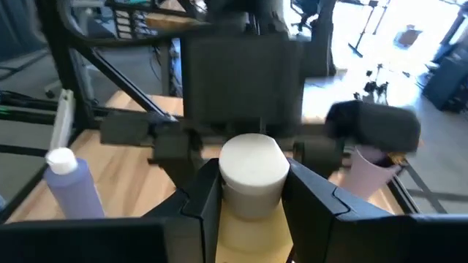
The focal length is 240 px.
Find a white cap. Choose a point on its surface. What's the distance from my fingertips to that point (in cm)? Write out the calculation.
Where the fingertips would meet: pixel (255, 169), depth ≈ 10.9 cm
White cap: pixel (61, 159), depth ≈ 28.9 cm
Forward = object depth - fingertip depth = 28.9 - 10.9 = 18.0 cm
Right of the fingertips ≈ -22.2 cm
Down from the fingertips ≈ 1.9 cm
Total distance = √(forward² + right² + down²) = √(18.0² + (-22.2)² + 1.9²) = 28.6 cm
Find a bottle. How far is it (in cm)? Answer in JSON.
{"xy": [67, 174], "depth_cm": 29.9}
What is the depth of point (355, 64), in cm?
337.9
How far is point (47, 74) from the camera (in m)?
2.41
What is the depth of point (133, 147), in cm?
54.4
